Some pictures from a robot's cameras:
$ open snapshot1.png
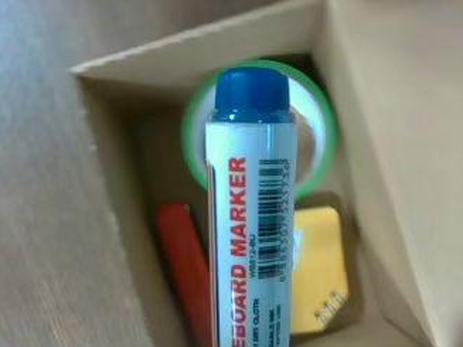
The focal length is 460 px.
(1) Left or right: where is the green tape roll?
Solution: right
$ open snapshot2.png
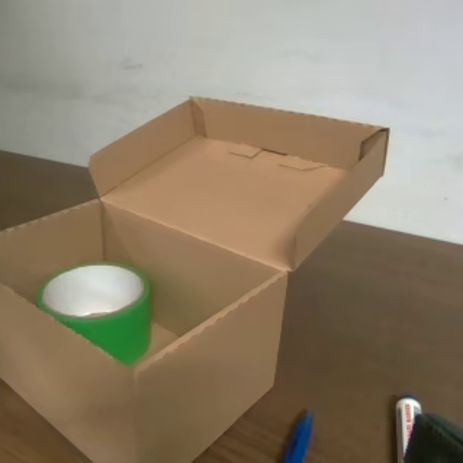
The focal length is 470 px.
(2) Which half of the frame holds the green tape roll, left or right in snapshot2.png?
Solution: left
